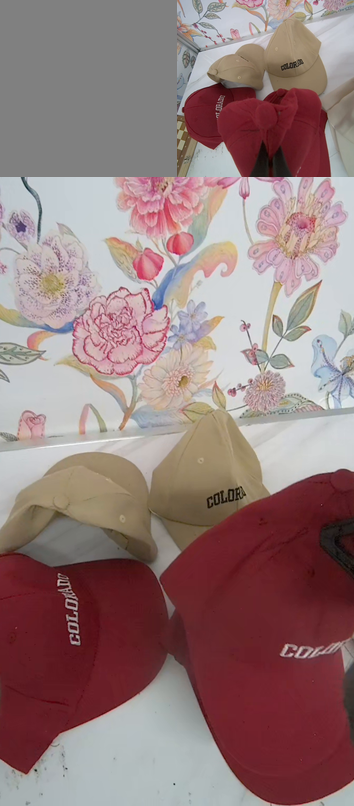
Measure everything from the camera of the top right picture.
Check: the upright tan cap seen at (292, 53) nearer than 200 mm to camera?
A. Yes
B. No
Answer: B. No
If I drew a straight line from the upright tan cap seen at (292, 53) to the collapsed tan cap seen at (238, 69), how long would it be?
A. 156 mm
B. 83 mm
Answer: A. 156 mm
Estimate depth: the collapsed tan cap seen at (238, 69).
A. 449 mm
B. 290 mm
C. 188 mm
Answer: B. 290 mm
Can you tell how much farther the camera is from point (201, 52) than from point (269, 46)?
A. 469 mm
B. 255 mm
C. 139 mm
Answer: B. 255 mm
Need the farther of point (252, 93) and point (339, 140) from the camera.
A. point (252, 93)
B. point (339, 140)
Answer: A. point (252, 93)
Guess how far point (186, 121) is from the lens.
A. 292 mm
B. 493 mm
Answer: A. 292 mm
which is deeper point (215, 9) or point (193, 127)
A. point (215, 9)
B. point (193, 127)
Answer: A. point (215, 9)
